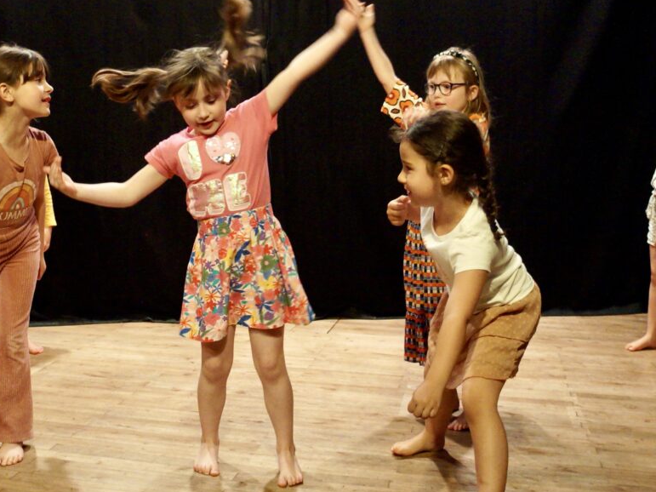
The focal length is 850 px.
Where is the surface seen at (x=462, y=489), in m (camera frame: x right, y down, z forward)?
(0.38, 0.68, 2.40)

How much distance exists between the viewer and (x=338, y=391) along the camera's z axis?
129 inches

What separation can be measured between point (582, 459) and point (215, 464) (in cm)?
112

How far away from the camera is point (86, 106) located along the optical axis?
4.43m

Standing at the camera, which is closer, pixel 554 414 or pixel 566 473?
pixel 566 473

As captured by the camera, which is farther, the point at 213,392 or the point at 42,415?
the point at 42,415

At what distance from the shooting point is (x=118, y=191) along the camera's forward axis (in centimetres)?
243

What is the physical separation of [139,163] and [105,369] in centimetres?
130

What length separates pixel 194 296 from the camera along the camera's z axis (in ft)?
7.80

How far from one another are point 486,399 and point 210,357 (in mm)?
809

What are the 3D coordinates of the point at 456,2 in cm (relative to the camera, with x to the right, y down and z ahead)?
(65, -123, 434)

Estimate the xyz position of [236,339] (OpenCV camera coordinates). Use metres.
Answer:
(-0.44, 0.45, 4.10)

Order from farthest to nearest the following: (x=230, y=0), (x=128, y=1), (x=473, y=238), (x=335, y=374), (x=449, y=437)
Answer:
(x=128, y=1), (x=335, y=374), (x=449, y=437), (x=230, y=0), (x=473, y=238)

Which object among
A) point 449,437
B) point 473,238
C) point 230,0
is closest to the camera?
point 473,238

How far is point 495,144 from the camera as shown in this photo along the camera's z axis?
4456 millimetres

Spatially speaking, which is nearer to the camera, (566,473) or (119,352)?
(566,473)

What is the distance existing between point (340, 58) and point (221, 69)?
2156 millimetres

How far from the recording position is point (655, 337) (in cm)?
386

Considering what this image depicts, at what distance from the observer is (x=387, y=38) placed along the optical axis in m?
4.35

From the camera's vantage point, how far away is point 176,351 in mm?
3868

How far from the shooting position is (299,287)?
2396 millimetres

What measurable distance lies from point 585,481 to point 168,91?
1611 millimetres

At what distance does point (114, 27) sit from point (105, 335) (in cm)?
158
